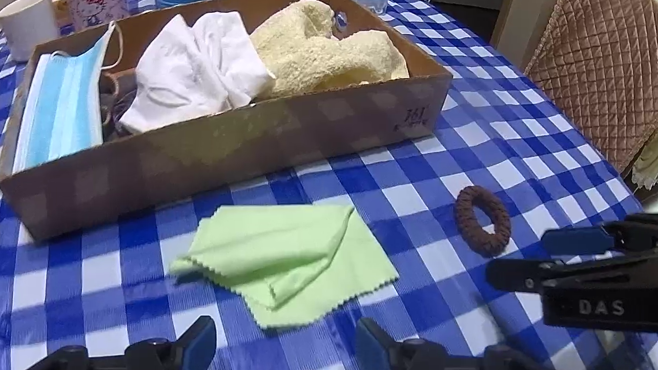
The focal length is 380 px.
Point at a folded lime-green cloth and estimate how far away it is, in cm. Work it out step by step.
Location: (292, 258)
Edge pixels: (169, 270), (392, 262)
Span in the image = sqrt((392 - 169)^2 + (270 - 262)^2) = 223 px
True span ≈ 13.5 cm
Distance from the camera = focal length * true span / span in the image = 380 * 13.5 / 223 = 23.0 cm
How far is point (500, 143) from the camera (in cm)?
31.6
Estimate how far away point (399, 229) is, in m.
0.254
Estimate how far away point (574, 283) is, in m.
0.132
